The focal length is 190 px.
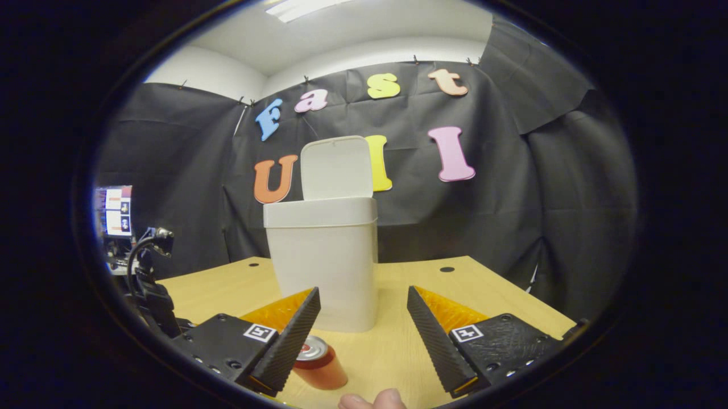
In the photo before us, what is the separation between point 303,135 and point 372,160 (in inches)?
18.29

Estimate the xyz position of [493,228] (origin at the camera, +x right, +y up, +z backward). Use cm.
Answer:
(58.0, -9.4, -67.2)

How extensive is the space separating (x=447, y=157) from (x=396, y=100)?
0.479 meters

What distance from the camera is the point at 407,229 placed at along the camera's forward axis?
77.3 centimetres

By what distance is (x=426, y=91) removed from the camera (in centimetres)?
77.9

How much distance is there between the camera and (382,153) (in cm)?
82.1

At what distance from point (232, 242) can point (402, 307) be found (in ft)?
3.793

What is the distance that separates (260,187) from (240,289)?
2.335ft

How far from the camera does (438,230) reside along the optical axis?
747mm

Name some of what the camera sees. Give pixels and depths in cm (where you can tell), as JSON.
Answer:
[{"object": "can", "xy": [317, 362]}, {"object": "bin", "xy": [323, 261], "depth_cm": 28.5}]

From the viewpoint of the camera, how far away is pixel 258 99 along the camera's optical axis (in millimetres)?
1158

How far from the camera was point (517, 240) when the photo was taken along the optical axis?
2.037 feet

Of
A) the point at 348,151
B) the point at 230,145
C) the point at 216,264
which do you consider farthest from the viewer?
the point at 230,145

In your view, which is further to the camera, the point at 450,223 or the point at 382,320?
the point at 450,223

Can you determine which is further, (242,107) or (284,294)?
(242,107)

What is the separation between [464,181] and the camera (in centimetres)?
70.8

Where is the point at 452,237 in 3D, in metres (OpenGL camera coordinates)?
(0.385, -0.138, -0.736)

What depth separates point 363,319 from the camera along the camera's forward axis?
0.297 m
